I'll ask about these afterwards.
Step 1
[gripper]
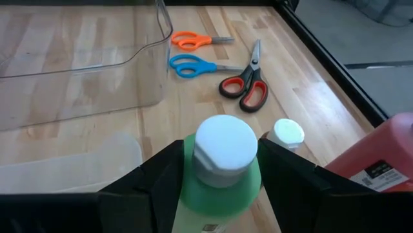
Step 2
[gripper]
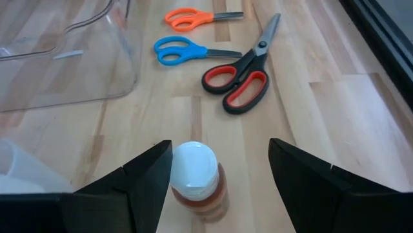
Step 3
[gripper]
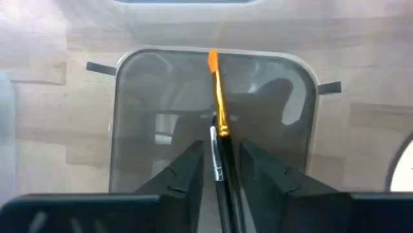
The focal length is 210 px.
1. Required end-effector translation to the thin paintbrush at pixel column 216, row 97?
Left 4 mm, then up 23 mm, then forward 23 mm.
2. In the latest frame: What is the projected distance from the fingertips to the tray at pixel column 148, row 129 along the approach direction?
30 mm.
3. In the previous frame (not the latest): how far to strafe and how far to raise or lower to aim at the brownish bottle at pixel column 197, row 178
Left 15 mm, then down 11 mm.
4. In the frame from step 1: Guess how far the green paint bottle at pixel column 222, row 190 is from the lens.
99 mm.
